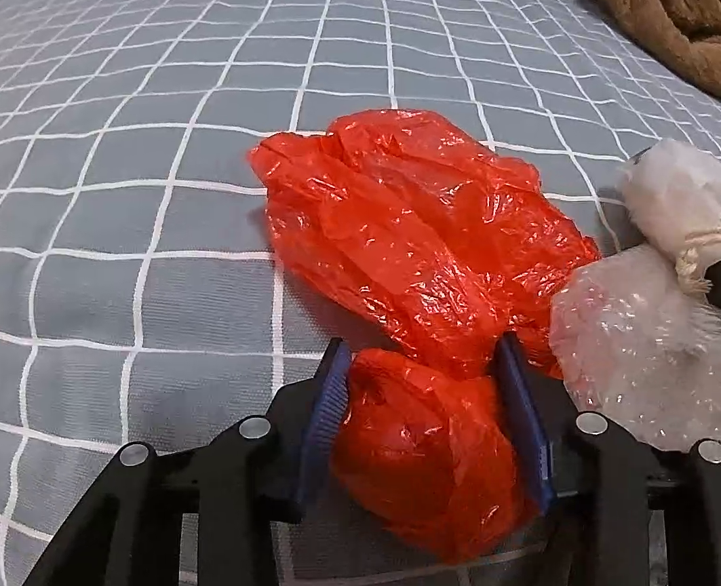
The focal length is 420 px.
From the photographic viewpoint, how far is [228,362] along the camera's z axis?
12.4 cm

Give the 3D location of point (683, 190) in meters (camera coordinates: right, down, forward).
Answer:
(0.113, -0.034, 0.111)

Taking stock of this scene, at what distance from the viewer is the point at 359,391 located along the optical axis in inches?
4.14

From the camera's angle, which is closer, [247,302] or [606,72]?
[247,302]

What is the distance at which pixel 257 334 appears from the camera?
0.425 ft

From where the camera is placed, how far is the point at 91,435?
0.356ft

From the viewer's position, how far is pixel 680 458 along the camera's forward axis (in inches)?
2.35

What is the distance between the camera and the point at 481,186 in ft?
0.413

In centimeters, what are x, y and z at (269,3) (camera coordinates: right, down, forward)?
(-8.5, -23.3, 27.9)

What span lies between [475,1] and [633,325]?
38.4 centimetres

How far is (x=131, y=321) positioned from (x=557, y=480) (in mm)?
131

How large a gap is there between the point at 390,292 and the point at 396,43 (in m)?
0.225

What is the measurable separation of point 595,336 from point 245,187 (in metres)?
0.139

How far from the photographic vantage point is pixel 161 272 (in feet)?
0.446

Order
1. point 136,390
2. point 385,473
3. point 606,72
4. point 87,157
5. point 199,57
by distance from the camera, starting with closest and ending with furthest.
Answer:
point 385,473, point 136,390, point 87,157, point 199,57, point 606,72

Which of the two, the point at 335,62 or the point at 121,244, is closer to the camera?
the point at 121,244

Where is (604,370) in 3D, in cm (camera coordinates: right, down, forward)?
(6.9, 2.4, 10.4)

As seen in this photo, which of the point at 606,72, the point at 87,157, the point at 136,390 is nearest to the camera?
the point at 136,390

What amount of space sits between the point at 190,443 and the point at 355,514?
0.051m

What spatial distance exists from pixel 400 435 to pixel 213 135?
155 millimetres

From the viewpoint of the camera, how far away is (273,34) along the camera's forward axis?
24.3 cm

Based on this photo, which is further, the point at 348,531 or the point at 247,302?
the point at 247,302

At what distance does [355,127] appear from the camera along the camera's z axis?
0.136 meters
